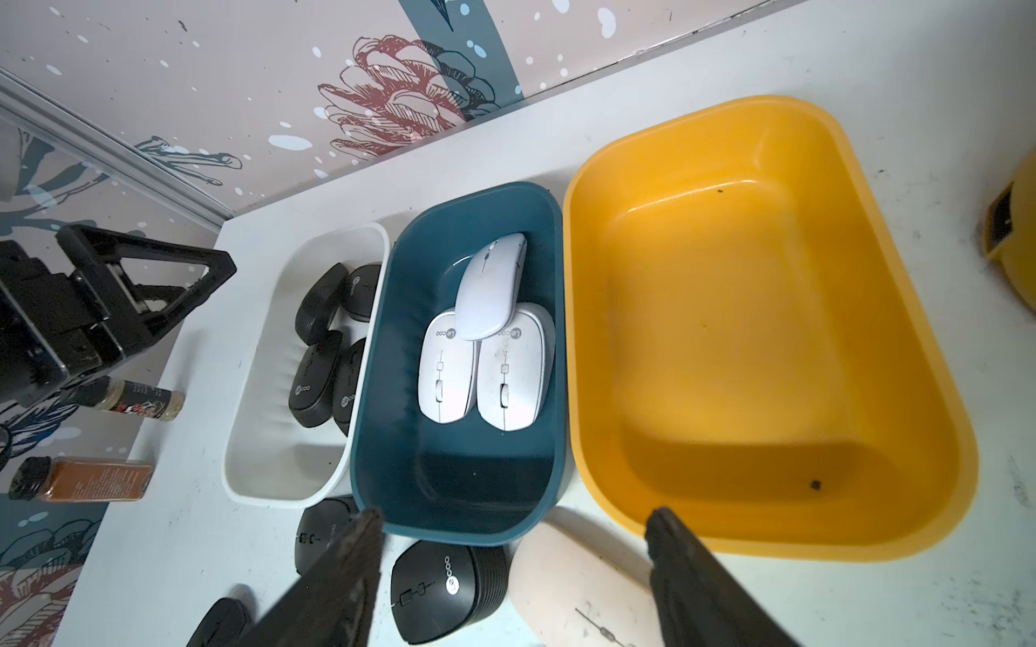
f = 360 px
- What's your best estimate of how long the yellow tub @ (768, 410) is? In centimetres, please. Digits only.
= 24.8
